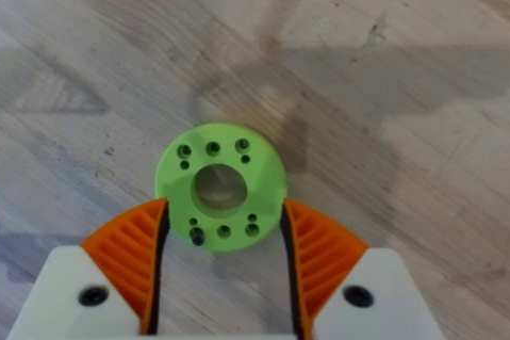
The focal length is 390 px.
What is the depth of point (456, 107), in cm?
23.9
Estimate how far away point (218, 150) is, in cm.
25.3
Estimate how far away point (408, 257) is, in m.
0.27
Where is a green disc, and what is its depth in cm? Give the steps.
Position in the image: (223, 220)
Opposite edges: (195, 127), (249, 245)
Apparent size = √((249 − 195)² + (245 − 127)²) = 130 px
True size ≈ 8.7 cm
Depth = focal length × true size ÷ apparent size = 390 × 8.7 ÷ 130 = 26.1 cm
